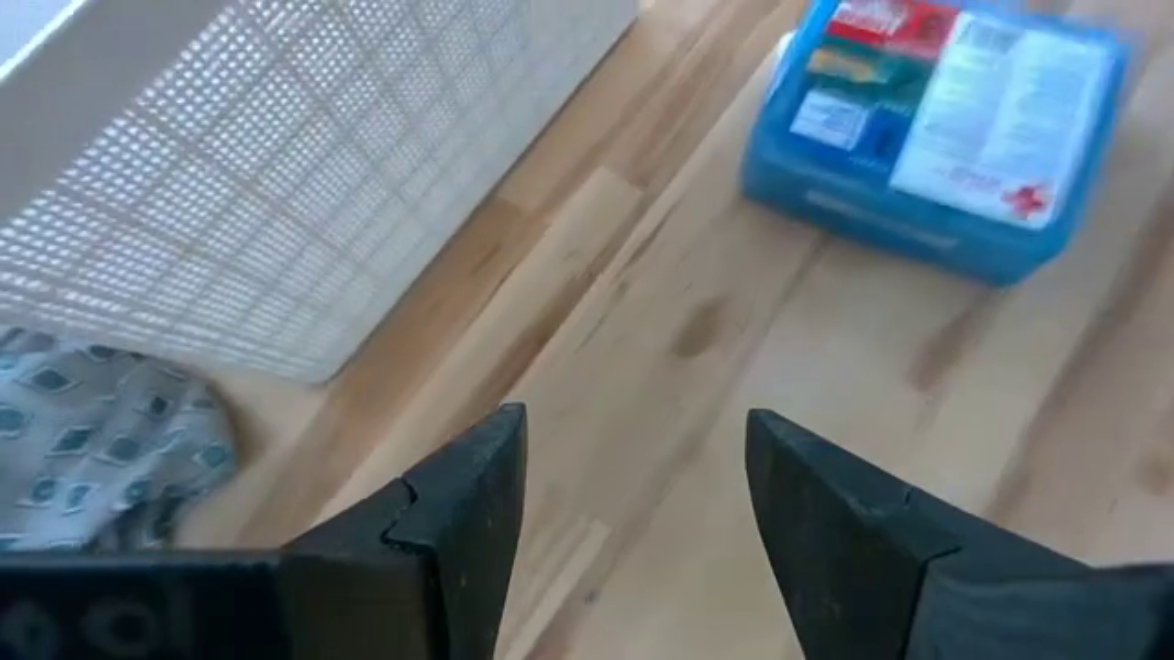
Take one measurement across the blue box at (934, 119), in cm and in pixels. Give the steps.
Actual size ≈ 15.6 cm
Edges: (779, 69), (1096, 173)
Size in the image = √((1096 − 779)² + (173 − 69)²) = 334 px
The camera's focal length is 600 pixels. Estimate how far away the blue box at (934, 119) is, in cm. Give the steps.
Distance from the camera = focal length × actual size ÷ size in the image = 600 × 15.6 ÷ 334 = 28.0 cm
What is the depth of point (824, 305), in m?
0.315
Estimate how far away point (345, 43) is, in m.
0.214
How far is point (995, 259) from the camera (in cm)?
28.1
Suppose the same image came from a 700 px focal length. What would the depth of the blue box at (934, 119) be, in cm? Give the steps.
Distance from the camera = focal length × actual size ÷ size in the image = 700 × 15.6 ÷ 334 = 32.7 cm
